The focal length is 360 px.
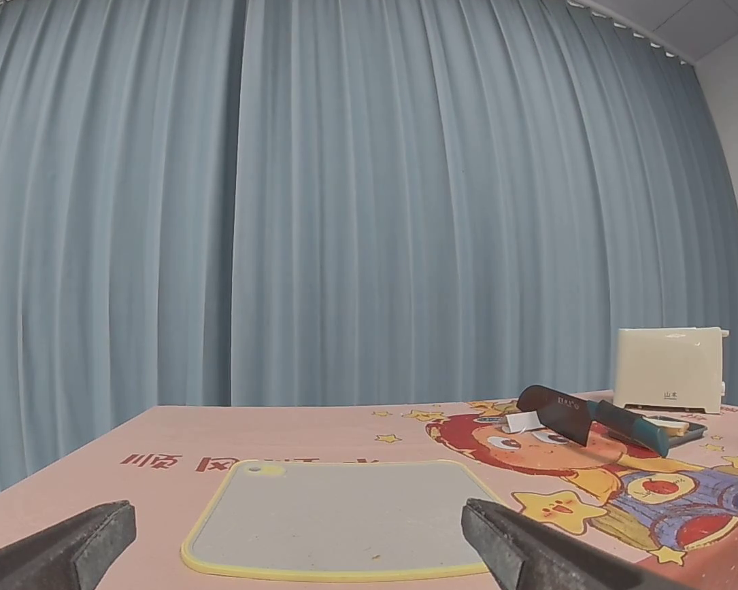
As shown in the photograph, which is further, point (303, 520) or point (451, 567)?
point (303, 520)

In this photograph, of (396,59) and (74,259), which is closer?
(74,259)

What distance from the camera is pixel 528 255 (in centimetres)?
112.4

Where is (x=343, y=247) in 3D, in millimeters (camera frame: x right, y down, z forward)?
(-64, -124, 933)

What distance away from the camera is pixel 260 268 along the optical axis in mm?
861

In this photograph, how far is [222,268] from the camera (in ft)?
2.711

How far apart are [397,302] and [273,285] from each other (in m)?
0.328

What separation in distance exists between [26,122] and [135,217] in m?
0.541

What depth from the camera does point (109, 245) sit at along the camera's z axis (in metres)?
0.758

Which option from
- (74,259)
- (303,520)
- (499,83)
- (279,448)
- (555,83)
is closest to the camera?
(303,520)

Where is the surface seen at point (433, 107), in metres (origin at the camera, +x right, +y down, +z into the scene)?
(0.193, -0.514, 0.946)

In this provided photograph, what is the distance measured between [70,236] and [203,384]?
0.525 metres

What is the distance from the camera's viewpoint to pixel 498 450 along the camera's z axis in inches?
17.13

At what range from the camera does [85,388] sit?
729 millimetres

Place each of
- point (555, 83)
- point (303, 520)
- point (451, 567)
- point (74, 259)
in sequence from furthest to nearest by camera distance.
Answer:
point (555, 83)
point (74, 259)
point (303, 520)
point (451, 567)

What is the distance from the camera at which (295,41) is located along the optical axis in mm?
875

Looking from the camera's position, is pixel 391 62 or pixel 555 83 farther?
pixel 555 83

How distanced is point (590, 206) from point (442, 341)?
2.842 feet

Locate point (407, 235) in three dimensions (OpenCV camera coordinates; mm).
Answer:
(106, -160, 973)

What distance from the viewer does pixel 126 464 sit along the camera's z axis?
0.307m

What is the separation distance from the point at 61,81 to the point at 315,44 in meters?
0.747

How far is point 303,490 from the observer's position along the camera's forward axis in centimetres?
29.5

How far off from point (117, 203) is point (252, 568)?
2.945 feet
